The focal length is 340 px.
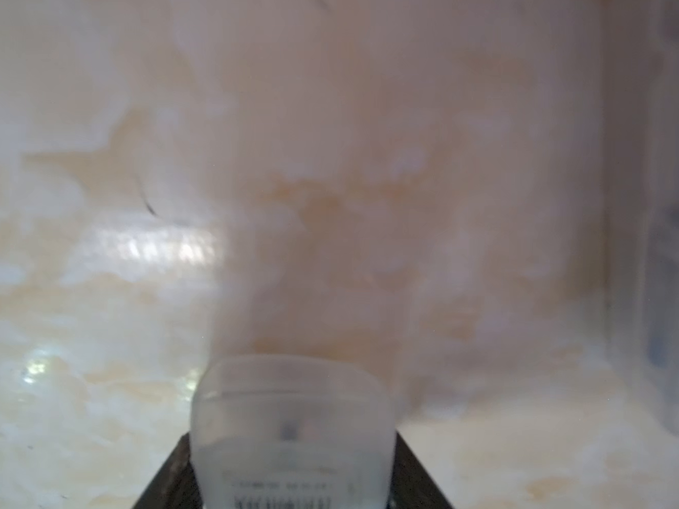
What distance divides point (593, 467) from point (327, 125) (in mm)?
127

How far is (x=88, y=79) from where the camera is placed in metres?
0.055

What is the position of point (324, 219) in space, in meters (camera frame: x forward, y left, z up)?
(0.072, 0.004, 0.007)

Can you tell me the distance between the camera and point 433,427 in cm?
10.5

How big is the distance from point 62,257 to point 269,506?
0.227 feet

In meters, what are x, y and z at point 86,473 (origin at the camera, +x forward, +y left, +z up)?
(0.111, 0.091, -0.074)

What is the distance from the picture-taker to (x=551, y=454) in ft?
0.371

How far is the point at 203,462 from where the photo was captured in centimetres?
7.2

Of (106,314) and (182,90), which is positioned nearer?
(182,90)

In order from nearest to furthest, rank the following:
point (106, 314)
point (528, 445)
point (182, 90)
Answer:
point (182, 90) < point (106, 314) < point (528, 445)

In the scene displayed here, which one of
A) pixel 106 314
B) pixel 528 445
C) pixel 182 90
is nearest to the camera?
pixel 182 90

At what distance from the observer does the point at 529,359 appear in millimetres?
94

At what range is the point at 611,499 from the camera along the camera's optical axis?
0.126m

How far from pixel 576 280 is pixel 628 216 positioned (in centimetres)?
1.5

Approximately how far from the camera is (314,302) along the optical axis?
0.081 metres

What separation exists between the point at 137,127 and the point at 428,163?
55 millimetres

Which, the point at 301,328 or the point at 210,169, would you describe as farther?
the point at 301,328

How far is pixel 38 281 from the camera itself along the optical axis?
74mm

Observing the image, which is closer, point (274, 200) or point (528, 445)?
point (274, 200)

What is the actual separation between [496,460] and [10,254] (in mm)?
144

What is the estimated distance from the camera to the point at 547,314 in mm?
87

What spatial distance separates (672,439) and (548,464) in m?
0.032

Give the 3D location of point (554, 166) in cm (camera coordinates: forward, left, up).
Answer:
(7.0, -3.9, 1.5)
